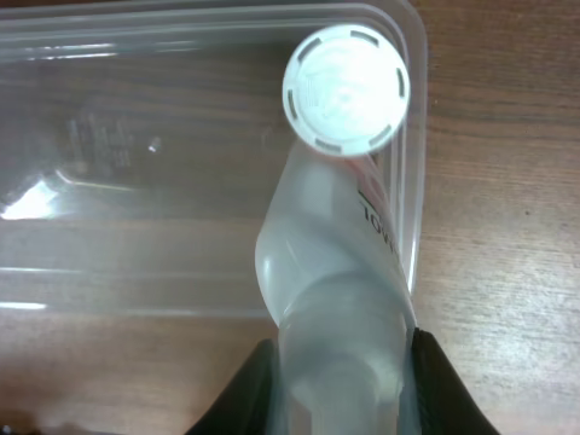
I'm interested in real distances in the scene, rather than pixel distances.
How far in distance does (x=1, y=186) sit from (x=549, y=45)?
381 mm

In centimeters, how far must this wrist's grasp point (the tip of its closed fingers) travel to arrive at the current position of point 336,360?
1.6

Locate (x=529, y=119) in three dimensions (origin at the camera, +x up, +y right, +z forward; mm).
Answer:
(60, 146, 225)

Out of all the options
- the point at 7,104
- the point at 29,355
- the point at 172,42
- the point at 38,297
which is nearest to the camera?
the point at 172,42

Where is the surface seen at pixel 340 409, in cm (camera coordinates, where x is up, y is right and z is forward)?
(-3.7, 1.0, 7.5)

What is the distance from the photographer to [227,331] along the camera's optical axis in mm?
321

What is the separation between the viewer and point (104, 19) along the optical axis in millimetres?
250

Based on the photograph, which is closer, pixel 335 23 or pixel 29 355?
pixel 335 23

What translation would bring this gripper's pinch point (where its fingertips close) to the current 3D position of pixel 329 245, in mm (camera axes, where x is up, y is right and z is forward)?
(28, 2, 2)

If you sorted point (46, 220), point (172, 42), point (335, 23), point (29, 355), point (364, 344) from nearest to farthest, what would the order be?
point (364, 344), point (335, 23), point (172, 42), point (46, 220), point (29, 355)

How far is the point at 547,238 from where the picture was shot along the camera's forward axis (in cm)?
24.9

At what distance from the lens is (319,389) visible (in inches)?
3.04

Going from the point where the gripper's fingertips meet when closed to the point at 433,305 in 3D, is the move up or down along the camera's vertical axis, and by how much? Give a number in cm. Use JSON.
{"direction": "down", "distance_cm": 3.0}

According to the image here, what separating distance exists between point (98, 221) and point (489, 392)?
33.1 cm

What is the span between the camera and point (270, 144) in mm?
259

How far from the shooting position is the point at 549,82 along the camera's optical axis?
0.217 meters

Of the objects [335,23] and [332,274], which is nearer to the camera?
[332,274]

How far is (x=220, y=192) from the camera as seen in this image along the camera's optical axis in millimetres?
278

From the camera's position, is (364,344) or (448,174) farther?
(448,174)

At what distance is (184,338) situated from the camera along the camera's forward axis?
1.085 ft

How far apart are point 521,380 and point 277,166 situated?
250 millimetres

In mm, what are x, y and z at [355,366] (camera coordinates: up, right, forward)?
(-30, 14, 79)

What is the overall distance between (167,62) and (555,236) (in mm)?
277

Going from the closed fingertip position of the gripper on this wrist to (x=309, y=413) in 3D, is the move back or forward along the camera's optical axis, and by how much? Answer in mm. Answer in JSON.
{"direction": "back", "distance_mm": 18}

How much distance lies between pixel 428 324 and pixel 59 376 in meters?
0.329

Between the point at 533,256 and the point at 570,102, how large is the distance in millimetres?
102

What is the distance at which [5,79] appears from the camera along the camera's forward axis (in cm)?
27.6
